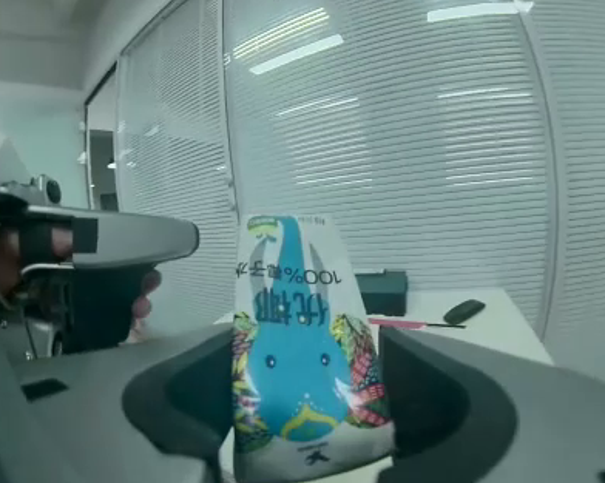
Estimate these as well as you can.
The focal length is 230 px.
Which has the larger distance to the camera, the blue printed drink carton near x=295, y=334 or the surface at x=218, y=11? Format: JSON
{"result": "surface at x=218, y=11"}
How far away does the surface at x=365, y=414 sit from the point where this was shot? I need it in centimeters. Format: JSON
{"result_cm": 7.2}
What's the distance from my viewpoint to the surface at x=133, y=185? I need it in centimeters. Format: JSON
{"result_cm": 124.8}
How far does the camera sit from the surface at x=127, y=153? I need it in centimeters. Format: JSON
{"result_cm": 123.5}
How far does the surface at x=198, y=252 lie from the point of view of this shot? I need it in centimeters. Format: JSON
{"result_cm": 105.1}
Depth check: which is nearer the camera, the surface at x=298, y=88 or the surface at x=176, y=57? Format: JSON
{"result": "surface at x=298, y=88"}
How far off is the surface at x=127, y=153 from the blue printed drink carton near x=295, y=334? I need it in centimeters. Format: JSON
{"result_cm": 169.8}
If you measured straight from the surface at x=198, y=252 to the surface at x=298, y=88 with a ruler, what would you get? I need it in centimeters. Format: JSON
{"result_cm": 82.0}
